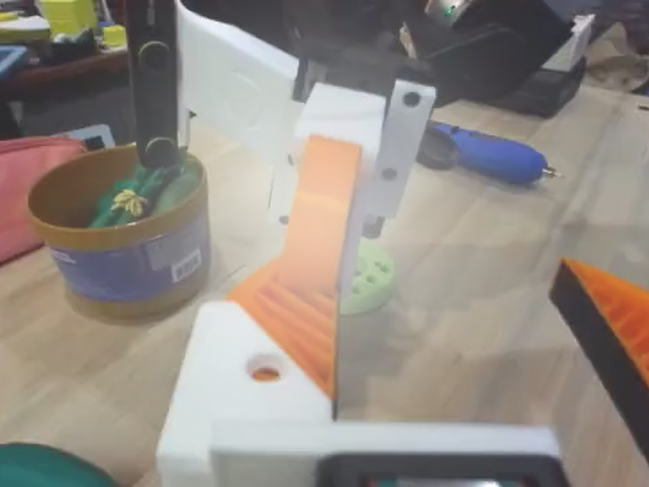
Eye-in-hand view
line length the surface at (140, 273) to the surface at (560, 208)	44.0 cm
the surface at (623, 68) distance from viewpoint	104.3 cm
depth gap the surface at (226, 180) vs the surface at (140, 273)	23.0 cm
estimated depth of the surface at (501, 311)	41.2 cm
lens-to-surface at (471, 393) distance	34.6 cm
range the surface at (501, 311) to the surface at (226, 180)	35.6 cm
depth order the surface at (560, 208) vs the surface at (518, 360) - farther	the surface at (560, 208)
